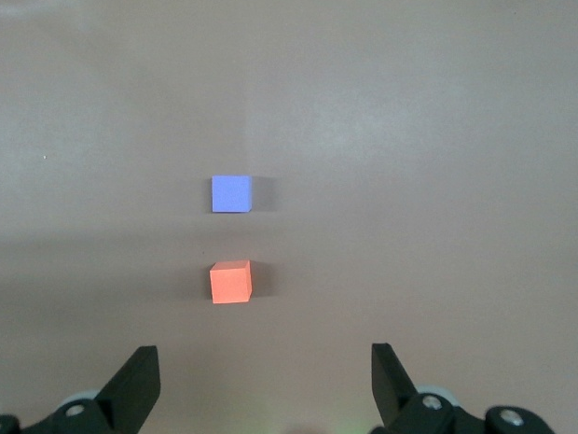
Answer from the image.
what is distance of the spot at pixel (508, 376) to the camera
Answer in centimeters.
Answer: About 71.1 centimeters.
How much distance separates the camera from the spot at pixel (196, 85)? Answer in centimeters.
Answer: About 63.6 centimeters.
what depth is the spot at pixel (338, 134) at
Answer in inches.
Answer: About 25.5 inches.
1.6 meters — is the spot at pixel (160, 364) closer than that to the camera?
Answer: Yes.
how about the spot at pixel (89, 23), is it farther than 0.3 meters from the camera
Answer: Yes.
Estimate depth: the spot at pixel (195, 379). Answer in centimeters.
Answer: About 71.7 centimeters.
